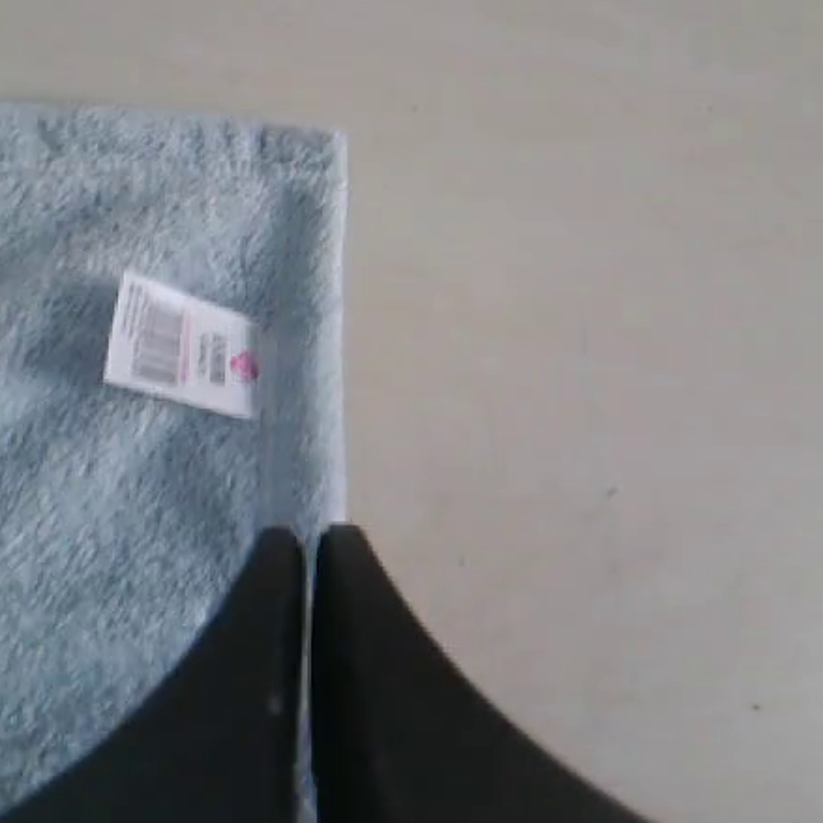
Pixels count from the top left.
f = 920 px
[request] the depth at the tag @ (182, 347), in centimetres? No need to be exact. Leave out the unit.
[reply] 23
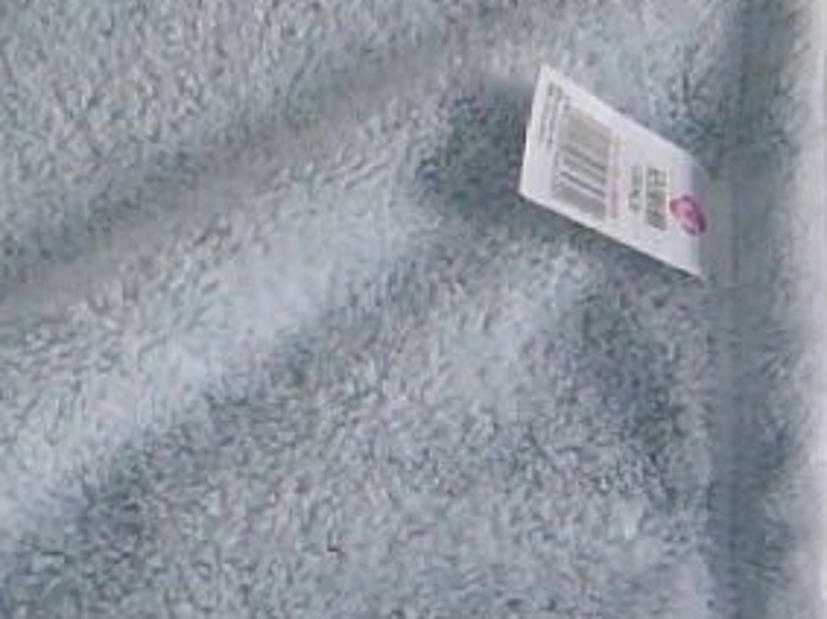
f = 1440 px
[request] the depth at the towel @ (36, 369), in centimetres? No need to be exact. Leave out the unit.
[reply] 24
